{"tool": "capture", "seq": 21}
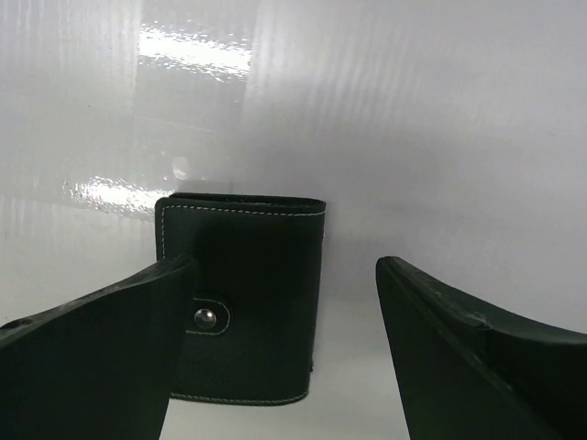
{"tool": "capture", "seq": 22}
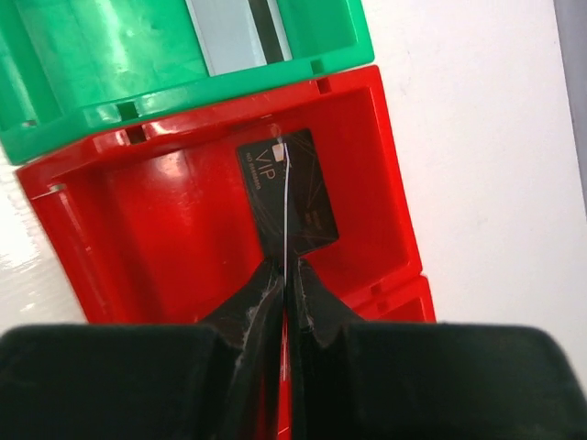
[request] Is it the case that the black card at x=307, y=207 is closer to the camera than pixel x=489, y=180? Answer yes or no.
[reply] Yes.
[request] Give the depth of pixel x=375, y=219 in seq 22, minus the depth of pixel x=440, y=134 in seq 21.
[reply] 1.9 inches.
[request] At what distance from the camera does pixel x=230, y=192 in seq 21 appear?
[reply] 6.7 inches.
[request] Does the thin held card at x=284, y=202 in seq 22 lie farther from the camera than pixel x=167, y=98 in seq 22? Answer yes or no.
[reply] Yes.
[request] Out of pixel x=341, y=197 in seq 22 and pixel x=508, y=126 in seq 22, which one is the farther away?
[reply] Pixel x=508, y=126 in seq 22.
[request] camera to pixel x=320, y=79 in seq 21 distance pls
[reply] 6.2 inches.
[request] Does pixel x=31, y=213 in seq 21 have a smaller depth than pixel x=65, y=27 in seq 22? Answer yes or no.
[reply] Yes.
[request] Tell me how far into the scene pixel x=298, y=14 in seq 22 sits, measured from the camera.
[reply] 8.4 inches.
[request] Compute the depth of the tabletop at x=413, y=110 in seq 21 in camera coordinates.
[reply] 6.4 inches.
